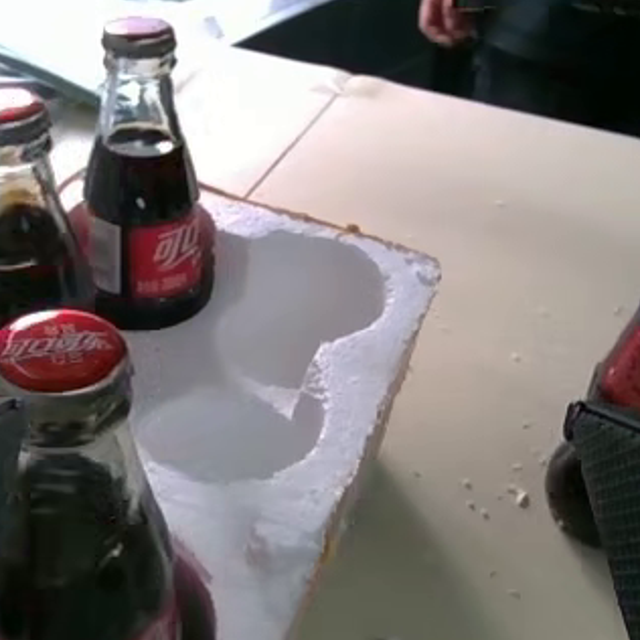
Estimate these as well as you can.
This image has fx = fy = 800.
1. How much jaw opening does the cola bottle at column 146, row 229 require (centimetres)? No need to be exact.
about 4 cm
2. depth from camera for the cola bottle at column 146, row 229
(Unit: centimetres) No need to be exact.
about 31 cm
